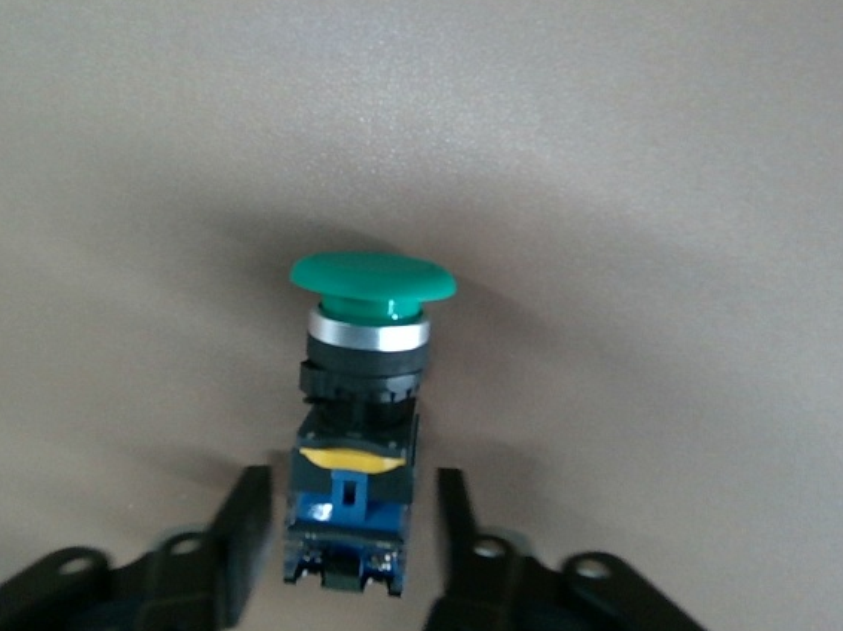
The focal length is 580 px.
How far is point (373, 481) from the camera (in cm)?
12.9
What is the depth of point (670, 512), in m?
0.16
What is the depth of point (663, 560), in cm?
16.4
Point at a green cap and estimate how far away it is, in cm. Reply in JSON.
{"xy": [370, 289], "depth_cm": 12.2}
